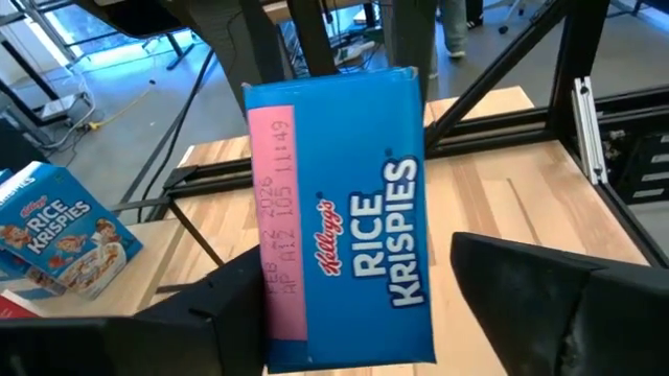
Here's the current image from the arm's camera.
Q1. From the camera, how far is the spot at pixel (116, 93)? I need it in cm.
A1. 369 cm

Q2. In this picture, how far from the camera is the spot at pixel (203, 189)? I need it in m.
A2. 0.71 m

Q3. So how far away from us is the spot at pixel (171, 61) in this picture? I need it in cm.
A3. 394 cm

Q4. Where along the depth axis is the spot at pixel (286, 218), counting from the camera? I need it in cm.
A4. 8 cm

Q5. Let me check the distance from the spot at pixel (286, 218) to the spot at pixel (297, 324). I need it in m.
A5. 0.03 m

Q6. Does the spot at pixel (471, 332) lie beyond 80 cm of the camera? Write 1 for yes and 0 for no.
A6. 0

